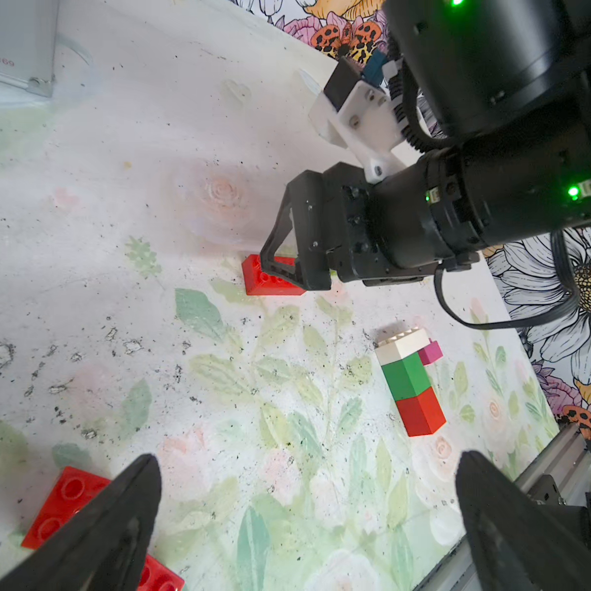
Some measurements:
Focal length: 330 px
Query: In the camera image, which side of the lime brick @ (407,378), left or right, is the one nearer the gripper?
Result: left
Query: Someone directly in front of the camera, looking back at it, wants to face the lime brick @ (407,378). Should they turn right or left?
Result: left
